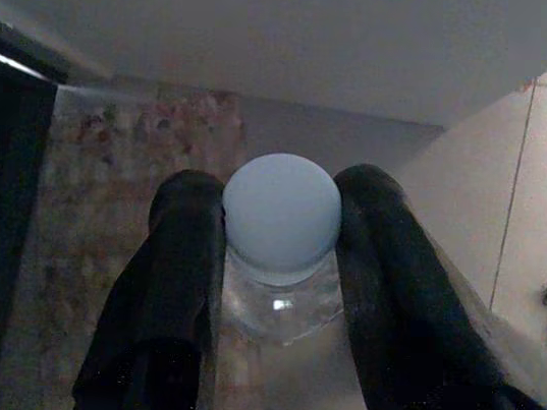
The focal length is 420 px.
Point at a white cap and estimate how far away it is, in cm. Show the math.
Location: (280, 199)
Edge pixels: (282, 154), (282, 285)
Apparent size = 285 − 154 = 131 px
True size ≈ 2.9 cm
Distance from the camera = focal length × true size ÷ apparent size = 420 × 2.9 ÷ 131 = 9.3 cm
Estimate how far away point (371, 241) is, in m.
0.071
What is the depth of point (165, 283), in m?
0.062
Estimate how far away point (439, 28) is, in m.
0.302
